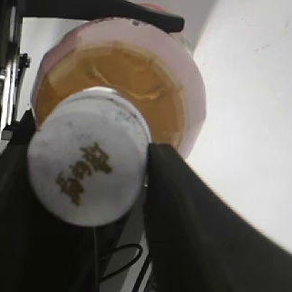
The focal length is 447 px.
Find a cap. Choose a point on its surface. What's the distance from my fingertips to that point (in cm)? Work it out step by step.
Where the fingertips would meet: at (90, 179), depth ~ 12.1 cm
Cap: at (89, 167), depth ~ 10.3 cm
Ahead = object depth - fingertip depth = 10.3 - 12.1 = -1.8 cm
Right of the fingertips ~ 0.0 cm
Down from the fingertips ~ -0.7 cm
Straight-line distance = sqrt(ahead**2 + right**2 + down**2) = sqrt((-1.8)**2 + 0.0**2 + (-0.7)**2) = 1.9 cm
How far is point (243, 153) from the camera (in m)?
0.313
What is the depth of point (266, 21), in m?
0.284
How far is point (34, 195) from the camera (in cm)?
11.5
